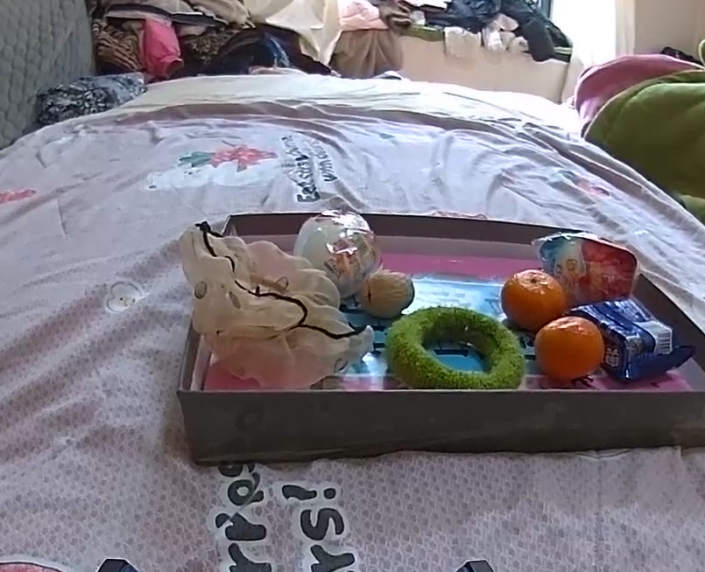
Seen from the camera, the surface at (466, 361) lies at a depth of 287 mm.
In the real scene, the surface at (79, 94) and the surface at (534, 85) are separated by 2423 mm, point to point.
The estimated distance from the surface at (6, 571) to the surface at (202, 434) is 99 mm.
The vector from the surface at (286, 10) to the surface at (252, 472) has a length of 2391 mm.
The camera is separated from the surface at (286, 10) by 2185 mm.
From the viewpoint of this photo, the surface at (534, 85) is 2799 mm away.
